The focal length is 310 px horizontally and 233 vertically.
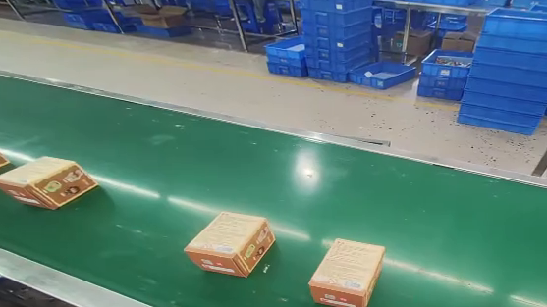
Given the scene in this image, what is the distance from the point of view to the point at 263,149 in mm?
856

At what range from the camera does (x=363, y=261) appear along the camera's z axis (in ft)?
1.189

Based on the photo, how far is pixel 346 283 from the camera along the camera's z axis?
33.9cm

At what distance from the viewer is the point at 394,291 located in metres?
0.378

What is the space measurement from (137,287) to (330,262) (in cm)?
30.5

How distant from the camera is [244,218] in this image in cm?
50.0

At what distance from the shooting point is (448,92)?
9.370ft

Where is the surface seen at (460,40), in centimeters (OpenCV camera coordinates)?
(176.6, -141.7, 321.6)

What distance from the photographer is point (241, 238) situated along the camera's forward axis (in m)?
0.453

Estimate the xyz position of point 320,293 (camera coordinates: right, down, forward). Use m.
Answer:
(0.049, 0.226, 0.358)

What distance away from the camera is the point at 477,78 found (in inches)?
81.94

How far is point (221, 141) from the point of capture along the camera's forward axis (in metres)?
0.901

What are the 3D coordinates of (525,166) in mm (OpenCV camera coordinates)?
(1483, 29, 1649)
